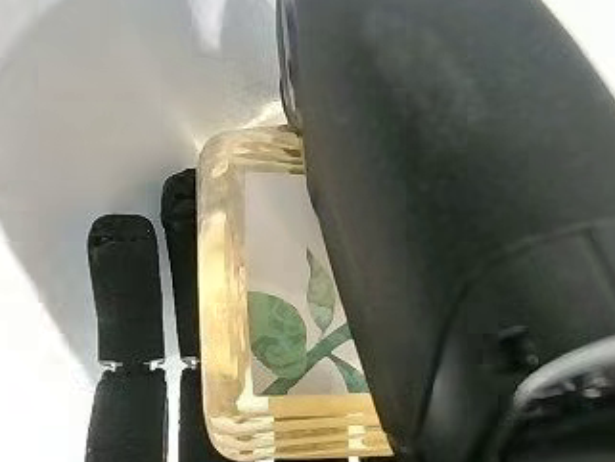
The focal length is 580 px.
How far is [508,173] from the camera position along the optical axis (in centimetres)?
5.5

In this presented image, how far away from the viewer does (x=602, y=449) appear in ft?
0.166

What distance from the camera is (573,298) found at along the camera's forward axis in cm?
4.9

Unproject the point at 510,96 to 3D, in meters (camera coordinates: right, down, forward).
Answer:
(0.020, -0.013, 0.059)

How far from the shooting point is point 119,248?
12.5 cm

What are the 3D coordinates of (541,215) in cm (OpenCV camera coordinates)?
(2.0, -0.1, 5.2)

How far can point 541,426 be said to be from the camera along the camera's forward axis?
5.2 cm

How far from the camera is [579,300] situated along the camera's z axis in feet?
0.159

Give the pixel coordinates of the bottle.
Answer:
(286, 330)

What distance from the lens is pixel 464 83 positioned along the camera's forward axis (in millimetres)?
60

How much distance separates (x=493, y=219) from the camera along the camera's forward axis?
0.053 metres
